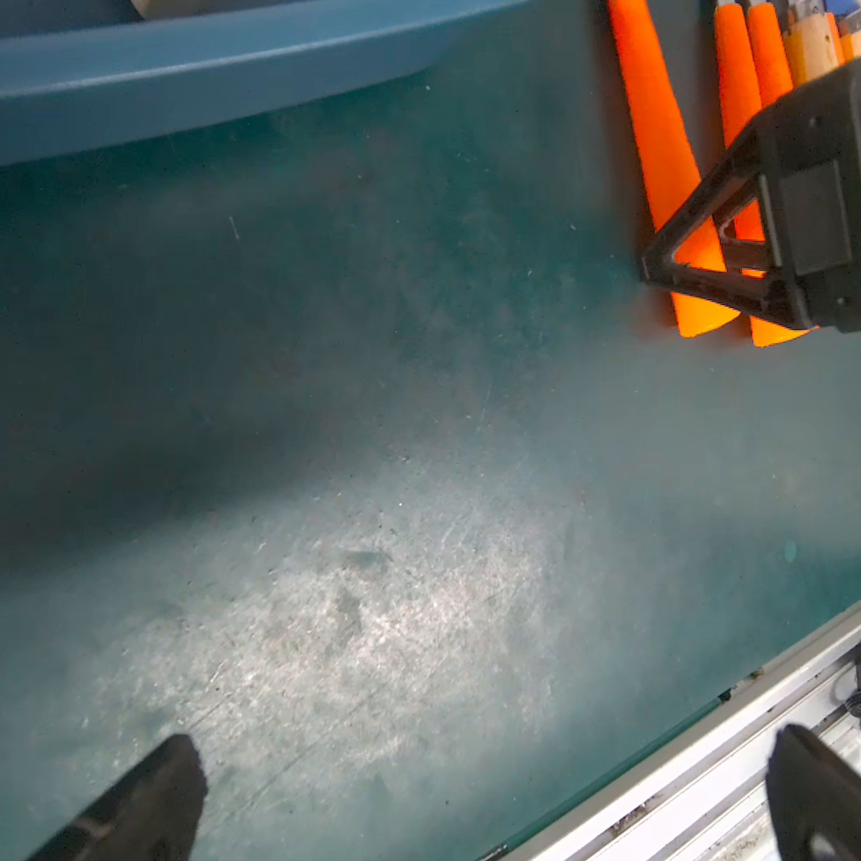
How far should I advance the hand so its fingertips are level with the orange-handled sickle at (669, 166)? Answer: 7.8 in
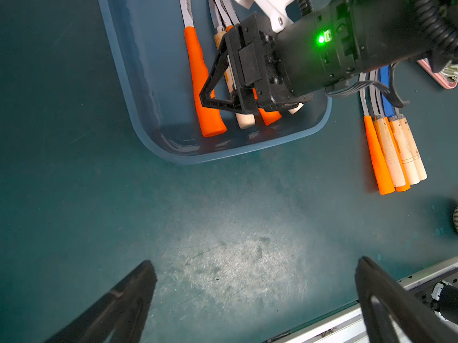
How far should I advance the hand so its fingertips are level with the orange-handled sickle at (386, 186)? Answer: 9.7 in
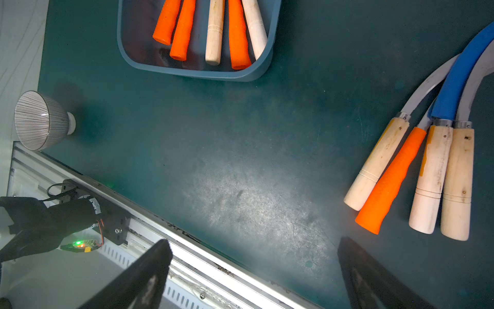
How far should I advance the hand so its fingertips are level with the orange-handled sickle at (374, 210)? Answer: 4.5 in
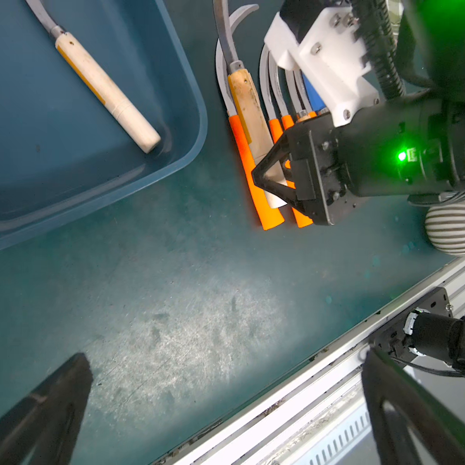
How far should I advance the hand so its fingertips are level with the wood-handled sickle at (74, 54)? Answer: 9.5 in
